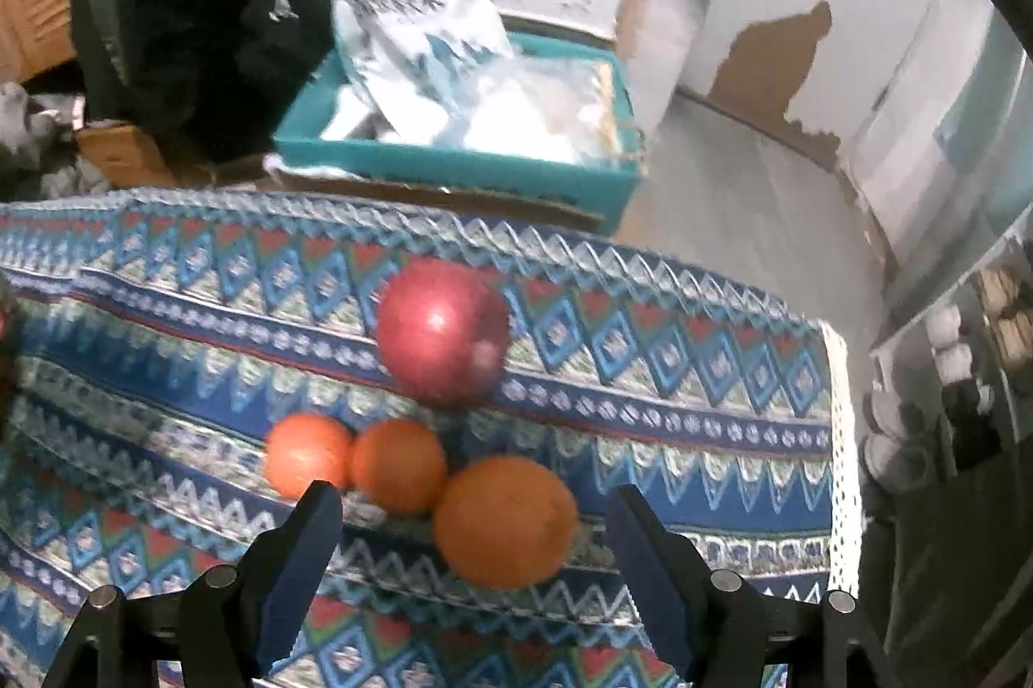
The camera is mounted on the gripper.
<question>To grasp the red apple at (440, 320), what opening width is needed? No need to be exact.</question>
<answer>0.07 m</answer>
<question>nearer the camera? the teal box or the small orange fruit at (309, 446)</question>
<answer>the small orange fruit</answer>
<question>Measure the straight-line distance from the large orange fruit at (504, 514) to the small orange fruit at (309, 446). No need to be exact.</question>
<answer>0.09 m</answer>
